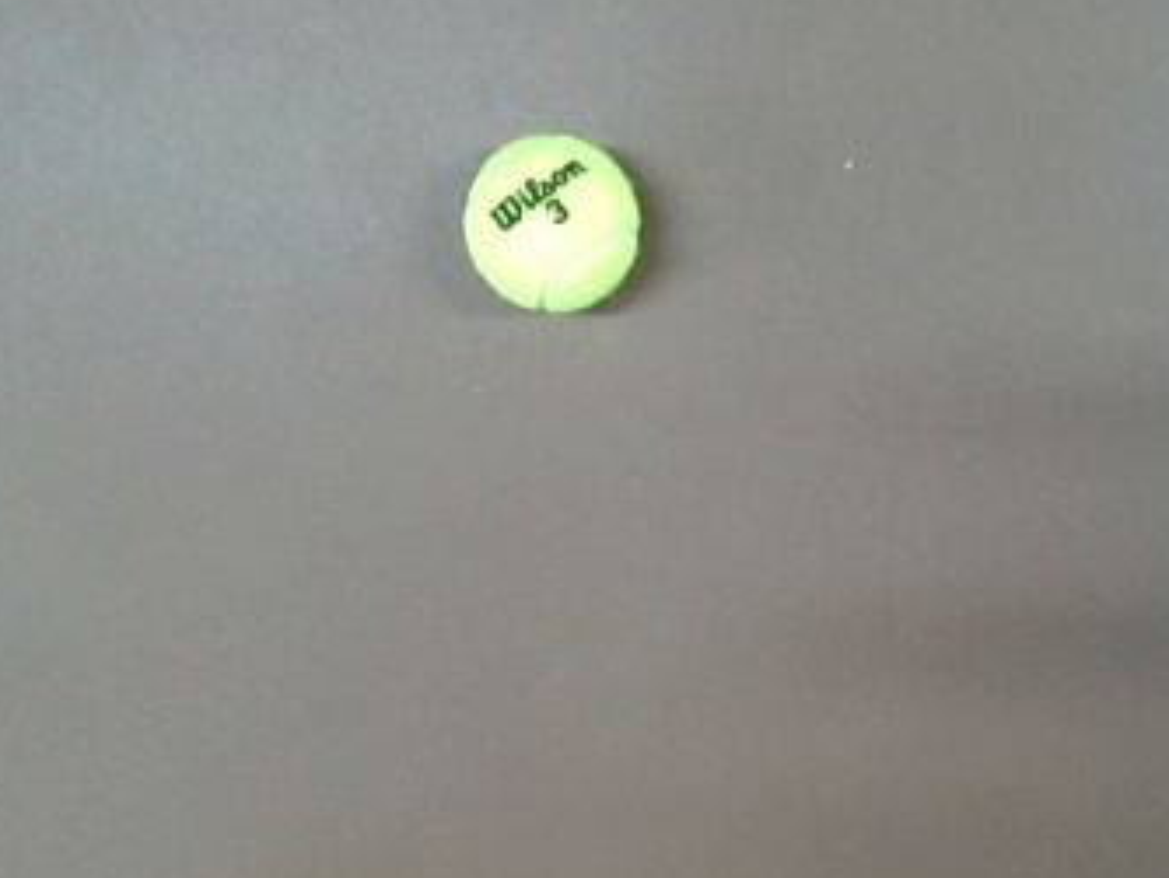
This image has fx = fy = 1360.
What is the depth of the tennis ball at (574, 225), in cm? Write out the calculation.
Physical span ≈ 6.7 cm
Endpoints: (463, 225), (638, 225)
Span in pixels = 638 - 463 = 175 px
Distance from the camera = focal length · physical span / span in pixels = 1360 · 6.7 / 175 = 52.1 cm
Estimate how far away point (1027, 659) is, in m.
0.614
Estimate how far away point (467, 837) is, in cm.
64.0
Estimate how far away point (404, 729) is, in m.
0.627
